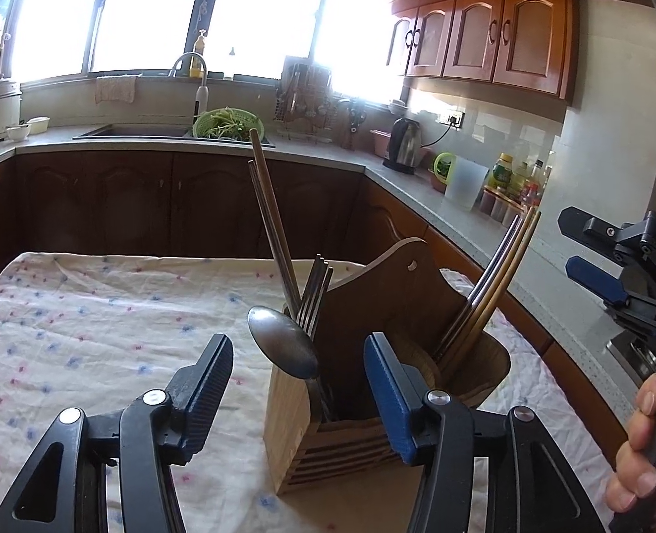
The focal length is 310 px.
Query: Is the point at (x=330, y=0) or is the point at (x=139, y=249) the farther one from the camera?
Result: The point at (x=330, y=0).
Query: How far is the point at (x=433, y=207) from me, looking through this camera?
Result: Roughly 32.0 in.
Query: Between the point at (x=330, y=0) and the point at (x=139, y=249), how far is it?
Result: Roughly 67.3 in.
Query: Which has the lower depth value, the point at (x=243, y=137) or the point at (x=196, y=172)?
Result: The point at (x=196, y=172).
Query: From the camera, how far is the point at (x=378, y=228)?
Result: Roughly 40.7 in.
Query: For this image, determine the depth of the point at (x=370, y=246).
Result: Roughly 42.6 in.
Query: From the point at (x=196, y=172), how far is the point at (x=433, y=207)?
Result: Roughly 30.7 in.
Query: Give me the direct distance from the point at (x=370, y=246) to the point at (x=243, y=137).
Result: Roughly 26.5 in.
